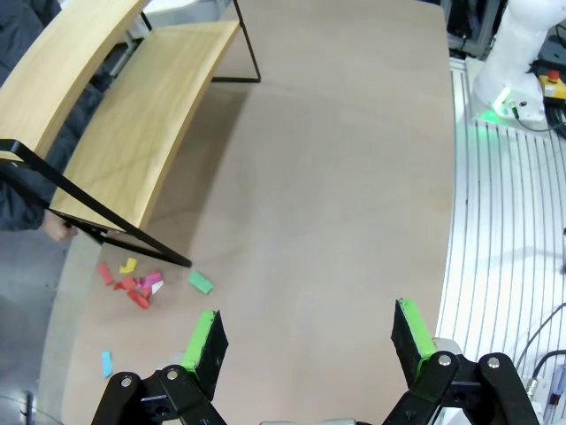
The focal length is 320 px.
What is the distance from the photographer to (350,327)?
0.438 meters

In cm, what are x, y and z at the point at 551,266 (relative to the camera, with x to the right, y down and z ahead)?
(58.4, 10.7, 52.9)

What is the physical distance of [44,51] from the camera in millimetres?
269

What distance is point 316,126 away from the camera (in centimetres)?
57.2

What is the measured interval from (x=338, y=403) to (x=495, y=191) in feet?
1.835

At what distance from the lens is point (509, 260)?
1.827ft

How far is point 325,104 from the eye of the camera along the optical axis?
0.589 meters

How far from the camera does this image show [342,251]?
48.1 centimetres

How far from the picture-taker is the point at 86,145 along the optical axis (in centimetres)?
43.6

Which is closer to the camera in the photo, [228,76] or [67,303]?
[228,76]

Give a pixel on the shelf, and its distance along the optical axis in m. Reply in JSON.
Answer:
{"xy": [133, 115], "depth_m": 0.440}

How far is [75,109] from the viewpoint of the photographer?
57.6 cm

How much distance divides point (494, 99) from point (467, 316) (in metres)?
0.539

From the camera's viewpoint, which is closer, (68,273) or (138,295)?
(138,295)

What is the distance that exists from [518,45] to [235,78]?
0.648 m

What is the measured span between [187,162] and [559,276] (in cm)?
82.9

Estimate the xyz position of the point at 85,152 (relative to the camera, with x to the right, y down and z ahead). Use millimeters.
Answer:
(-317, -102, 430)

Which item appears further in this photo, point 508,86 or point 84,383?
point 508,86
